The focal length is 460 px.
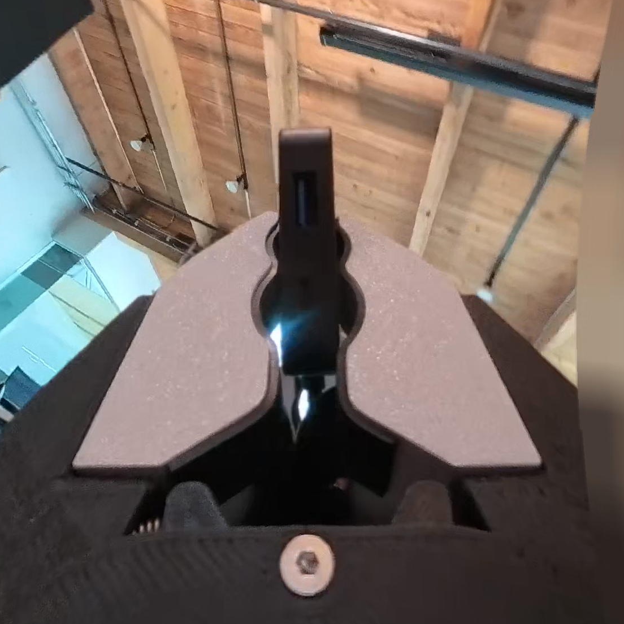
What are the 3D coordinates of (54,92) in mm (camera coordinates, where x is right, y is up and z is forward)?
(-2795, 2394, 4651)

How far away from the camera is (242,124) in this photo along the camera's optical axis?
3.86 metres

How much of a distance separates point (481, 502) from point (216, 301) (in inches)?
2.28

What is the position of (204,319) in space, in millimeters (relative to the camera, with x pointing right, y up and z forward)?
(-21, -1, 89)

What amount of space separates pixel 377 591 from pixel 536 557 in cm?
1.8

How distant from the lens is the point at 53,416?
7.2cm

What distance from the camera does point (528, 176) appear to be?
9.369ft

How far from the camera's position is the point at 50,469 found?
0.07 m

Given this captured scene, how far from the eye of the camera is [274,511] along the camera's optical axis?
0.12 m

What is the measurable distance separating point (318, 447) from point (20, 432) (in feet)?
0.22

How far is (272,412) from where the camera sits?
0.07m

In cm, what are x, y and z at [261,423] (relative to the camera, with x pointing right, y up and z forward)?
(-0.8, -1.6, 7.3)

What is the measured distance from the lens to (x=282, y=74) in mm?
2935

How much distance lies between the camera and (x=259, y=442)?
2.91 inches

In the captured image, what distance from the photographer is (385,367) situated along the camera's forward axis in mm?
80
